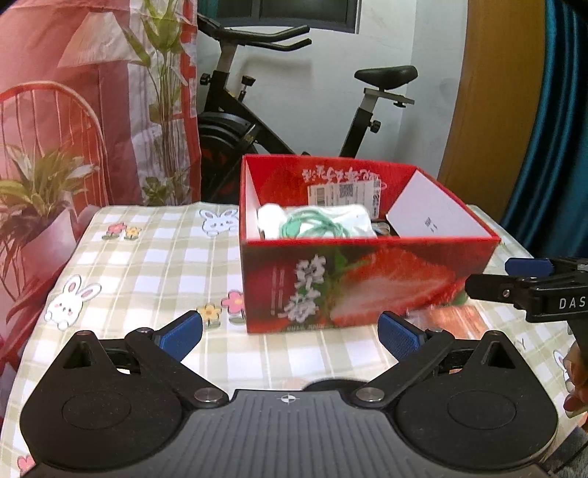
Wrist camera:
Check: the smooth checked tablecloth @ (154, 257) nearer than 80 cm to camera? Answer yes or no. yes
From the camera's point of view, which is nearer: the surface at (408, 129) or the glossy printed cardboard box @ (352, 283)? the glossy printed cardboard box @ (352, 283)
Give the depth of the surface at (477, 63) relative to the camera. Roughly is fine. 50 cm
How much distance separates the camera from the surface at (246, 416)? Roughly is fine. 5 cm
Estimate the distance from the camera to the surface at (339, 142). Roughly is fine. 127 cm
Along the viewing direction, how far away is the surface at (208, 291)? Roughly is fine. 34 cm
